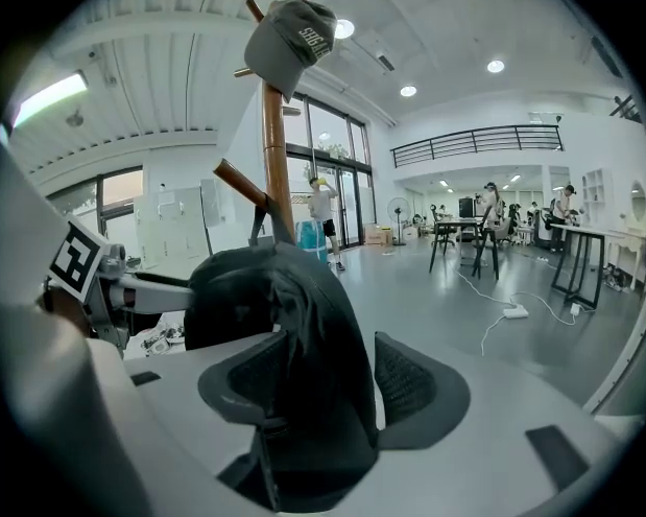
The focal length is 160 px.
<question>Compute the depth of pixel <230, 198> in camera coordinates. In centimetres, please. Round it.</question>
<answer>198cm.</answer>
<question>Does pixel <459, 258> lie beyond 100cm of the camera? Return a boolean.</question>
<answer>True</answer>
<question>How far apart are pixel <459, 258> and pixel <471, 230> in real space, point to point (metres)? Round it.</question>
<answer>0.61m.</answer>
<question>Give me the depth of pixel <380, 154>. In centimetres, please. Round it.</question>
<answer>463cm.</answer>
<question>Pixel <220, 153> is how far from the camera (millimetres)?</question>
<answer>2014mm.</answer>
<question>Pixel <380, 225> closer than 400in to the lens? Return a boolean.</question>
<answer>True</answer>
